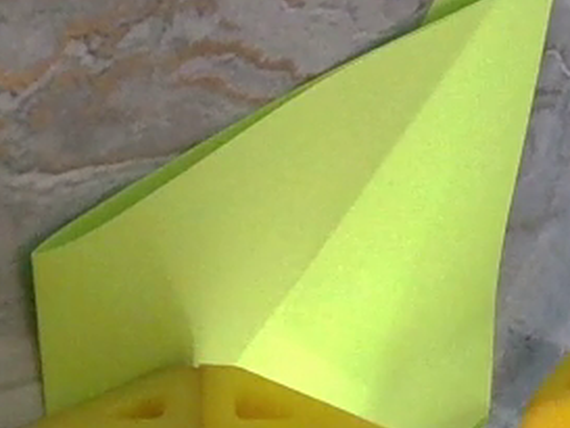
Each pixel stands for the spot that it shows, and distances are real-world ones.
The distance separating the spot at (497, 55) and the spot at (362, 381) is roughly 0.053 m.
From the lens, the spot at (497, 55) is about 0.122 m away.
The scene depth at the spot at (36, 347) is 0.072 m.
The z-distance from the camera to the spot at (211, 284) is 0.089 m.
Measured point to point, the spot at (211, 284) and the spot at (297, 422) are 0.017 m apart.
